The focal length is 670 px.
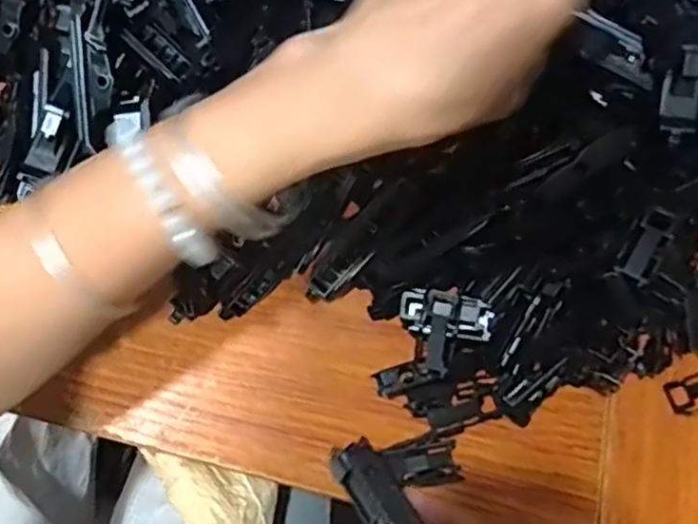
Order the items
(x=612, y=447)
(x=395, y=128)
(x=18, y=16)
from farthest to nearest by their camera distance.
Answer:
1. (x=612, y=447)
2. (x=18, y=16)
3. (x=395, y=128)

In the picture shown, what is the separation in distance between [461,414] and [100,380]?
184mm

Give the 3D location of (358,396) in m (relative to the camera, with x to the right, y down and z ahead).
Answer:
(0.003, 0.068, 0.350)

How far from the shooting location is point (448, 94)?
0.23m

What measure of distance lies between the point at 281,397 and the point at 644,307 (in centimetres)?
17.9

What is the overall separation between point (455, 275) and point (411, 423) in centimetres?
7.9

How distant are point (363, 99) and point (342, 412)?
176 mm

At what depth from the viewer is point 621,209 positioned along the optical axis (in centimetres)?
34.9

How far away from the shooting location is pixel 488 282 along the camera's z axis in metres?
0.36

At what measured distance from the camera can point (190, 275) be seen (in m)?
0.33

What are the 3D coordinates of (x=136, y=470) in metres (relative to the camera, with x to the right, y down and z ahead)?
(-0.142, 0.139, 0.440)

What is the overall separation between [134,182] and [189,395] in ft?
0.51

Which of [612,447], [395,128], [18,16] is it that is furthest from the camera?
[612,447]

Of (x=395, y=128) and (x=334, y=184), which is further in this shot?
(x=334, y=184)

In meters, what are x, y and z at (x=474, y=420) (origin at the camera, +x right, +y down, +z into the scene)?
(0.062, 0.080, 0.356)

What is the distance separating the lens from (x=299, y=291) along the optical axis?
36.2cm

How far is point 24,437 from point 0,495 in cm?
5.8

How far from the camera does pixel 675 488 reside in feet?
1.20

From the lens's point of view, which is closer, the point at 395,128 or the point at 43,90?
the point at 395,128

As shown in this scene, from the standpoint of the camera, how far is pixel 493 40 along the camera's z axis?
232mm

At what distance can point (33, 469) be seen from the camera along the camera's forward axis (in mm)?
496

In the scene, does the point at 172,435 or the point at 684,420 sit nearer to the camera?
the point at 172,435

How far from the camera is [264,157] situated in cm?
22.9
